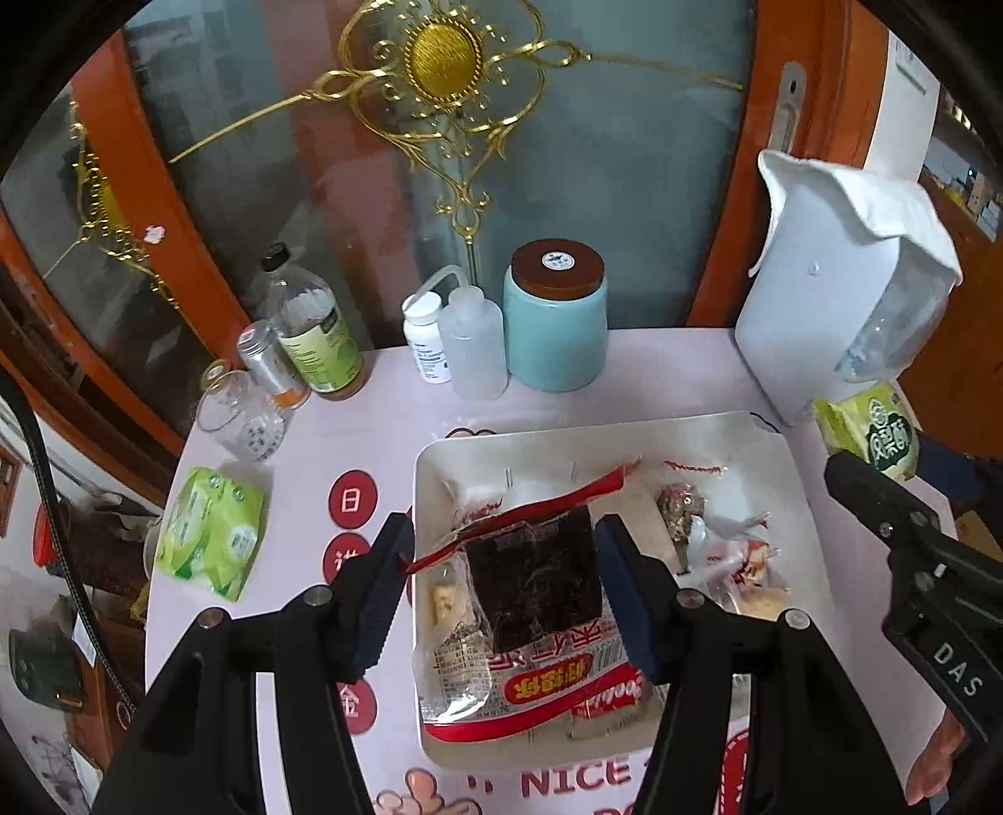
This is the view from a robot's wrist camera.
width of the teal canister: 9.7 centimeters
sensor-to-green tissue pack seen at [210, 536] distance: 30.8 centimeters
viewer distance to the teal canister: 31.7 centimeters
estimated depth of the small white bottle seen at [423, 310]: 35.6 centimeters
